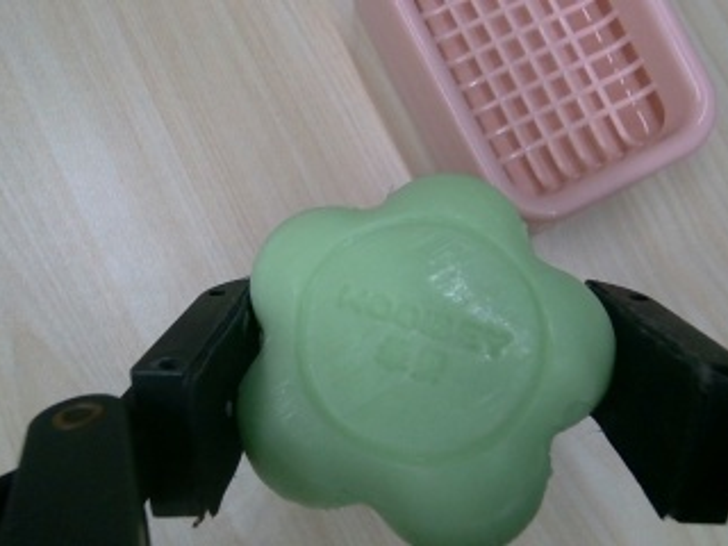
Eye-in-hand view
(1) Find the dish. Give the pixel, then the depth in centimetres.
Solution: <558, 96>, 17.6 cm
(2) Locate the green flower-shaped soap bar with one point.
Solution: <424, 360>
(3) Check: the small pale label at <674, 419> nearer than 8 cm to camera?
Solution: No small pale label in view.
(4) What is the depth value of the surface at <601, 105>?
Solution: 17.6 cm.
